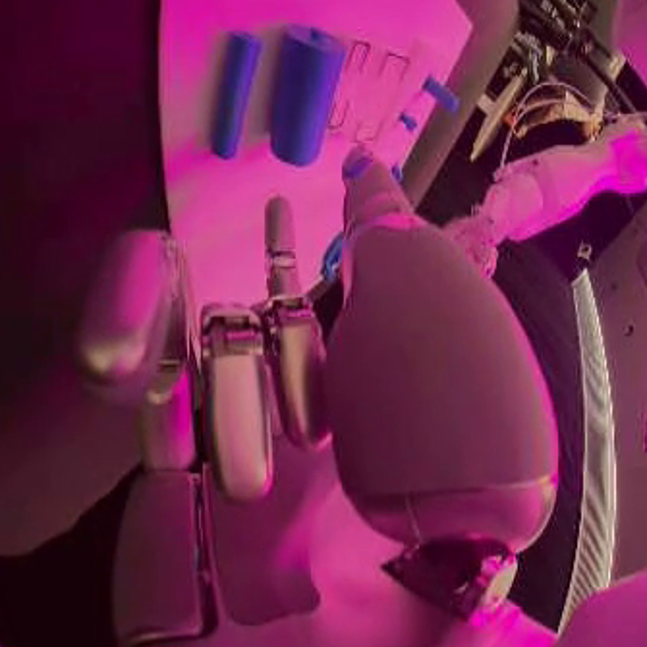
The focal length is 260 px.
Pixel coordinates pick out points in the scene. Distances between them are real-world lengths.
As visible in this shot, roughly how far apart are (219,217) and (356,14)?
142mm

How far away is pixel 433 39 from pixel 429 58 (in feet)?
0.074

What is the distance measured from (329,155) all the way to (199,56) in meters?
0.144

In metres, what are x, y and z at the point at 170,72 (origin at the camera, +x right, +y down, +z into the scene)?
(-0.066, -0.081, 0.076)

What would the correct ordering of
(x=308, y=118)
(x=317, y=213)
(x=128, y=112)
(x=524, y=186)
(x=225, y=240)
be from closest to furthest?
(x=128, y=112), (x=308, y=118), (x=225, y=240), (x=317, y=213), (x=524, y=186)

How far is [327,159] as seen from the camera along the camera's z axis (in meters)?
0.209

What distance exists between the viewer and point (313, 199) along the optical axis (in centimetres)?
24.2

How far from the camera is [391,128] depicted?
0.250m

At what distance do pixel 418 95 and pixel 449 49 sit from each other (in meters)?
0.072

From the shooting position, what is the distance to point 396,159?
34.0cm

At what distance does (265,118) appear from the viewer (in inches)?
5.23

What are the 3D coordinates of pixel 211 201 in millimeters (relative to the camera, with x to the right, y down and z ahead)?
(-70, -59, 146)

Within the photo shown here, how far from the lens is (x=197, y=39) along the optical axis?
0.074m

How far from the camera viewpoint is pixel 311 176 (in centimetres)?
21.1

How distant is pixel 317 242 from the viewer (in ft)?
1.055

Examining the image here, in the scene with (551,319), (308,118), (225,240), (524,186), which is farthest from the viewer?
(551,319)

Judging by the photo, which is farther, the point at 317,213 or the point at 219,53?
the point at 317,213

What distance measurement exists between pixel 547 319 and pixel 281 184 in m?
2.349

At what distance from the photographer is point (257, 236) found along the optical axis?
0.208 metres

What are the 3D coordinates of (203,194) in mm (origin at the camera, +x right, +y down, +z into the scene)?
(-72, -59, 136)

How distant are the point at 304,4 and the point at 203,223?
4.72 inches

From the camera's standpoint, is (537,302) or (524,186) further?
(537,302)
